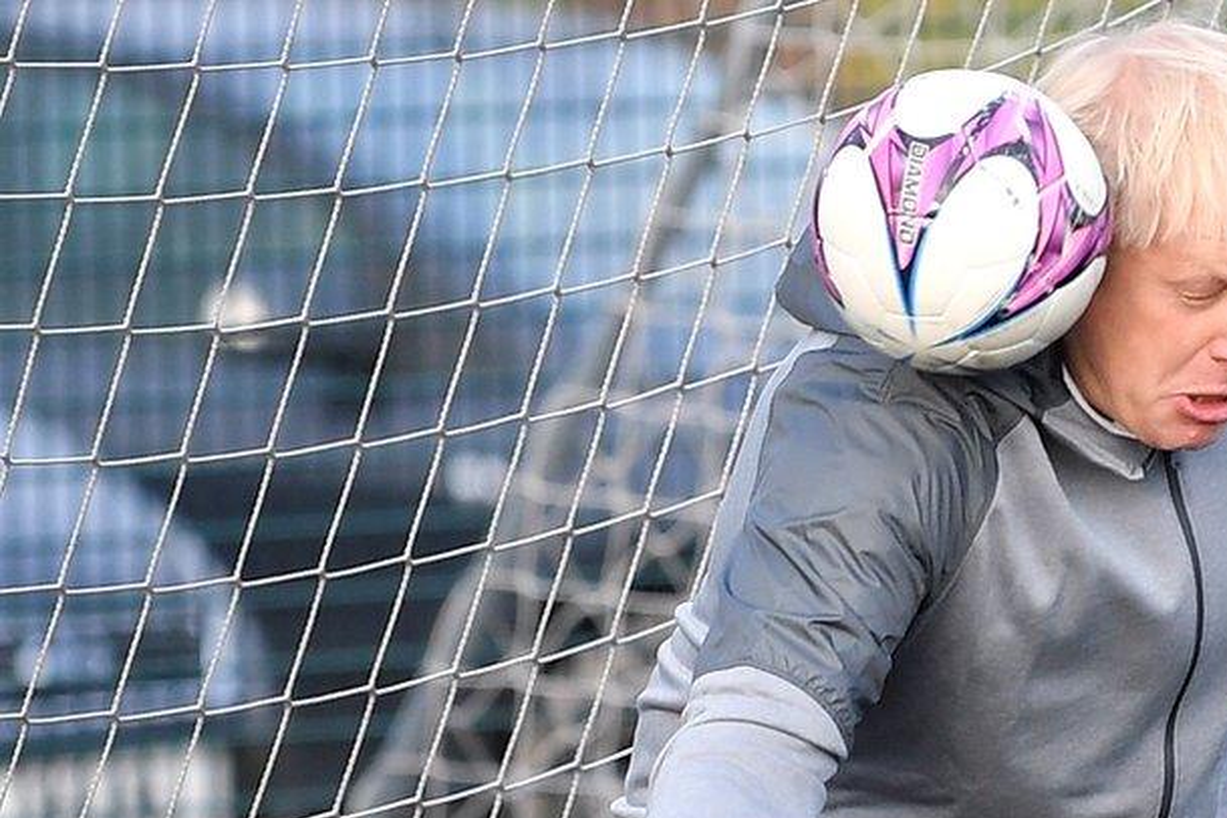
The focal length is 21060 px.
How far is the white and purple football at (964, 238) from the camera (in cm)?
1628.7
